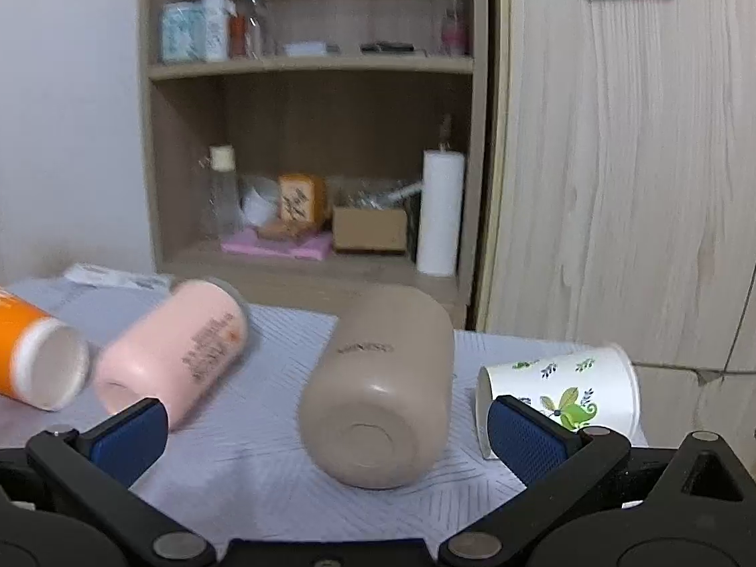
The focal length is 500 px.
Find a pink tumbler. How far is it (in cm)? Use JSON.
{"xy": [171, 355], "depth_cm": 26.6}
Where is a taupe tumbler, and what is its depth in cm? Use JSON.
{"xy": [379, 389], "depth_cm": 21.4}
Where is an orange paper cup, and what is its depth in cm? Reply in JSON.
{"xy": [4, 345], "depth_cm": 26.2}
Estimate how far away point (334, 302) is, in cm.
68.8
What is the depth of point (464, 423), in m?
0.290
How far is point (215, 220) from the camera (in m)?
0.868
